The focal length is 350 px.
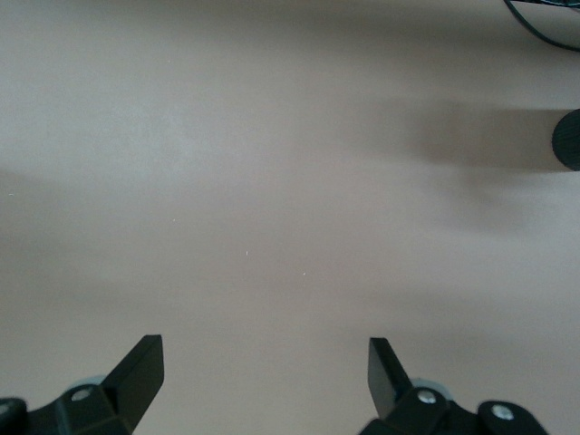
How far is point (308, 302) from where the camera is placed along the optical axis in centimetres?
56.5

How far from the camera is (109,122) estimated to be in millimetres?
557

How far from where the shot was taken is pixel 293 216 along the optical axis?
0.557m

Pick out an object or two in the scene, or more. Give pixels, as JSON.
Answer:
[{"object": "cylinder", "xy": [568, 138]}]

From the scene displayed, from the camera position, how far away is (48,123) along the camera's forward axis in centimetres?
56.0

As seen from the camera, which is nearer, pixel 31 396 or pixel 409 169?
pixel 409 169

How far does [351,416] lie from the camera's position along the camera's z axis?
574 mm

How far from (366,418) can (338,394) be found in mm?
61

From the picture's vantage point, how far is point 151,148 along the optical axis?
0.558 m

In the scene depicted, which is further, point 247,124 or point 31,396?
point 31,396

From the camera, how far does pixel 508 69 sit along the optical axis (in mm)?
533

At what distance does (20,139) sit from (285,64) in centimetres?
44.4

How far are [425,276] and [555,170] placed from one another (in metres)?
0.259

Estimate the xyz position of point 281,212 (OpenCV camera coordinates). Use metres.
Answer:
(-0.017, -0.010, 0.558)

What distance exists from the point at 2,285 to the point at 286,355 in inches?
19.20

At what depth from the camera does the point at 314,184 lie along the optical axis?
1.815 feet

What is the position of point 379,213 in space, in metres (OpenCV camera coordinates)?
(0.137, -0.009, 0.553)
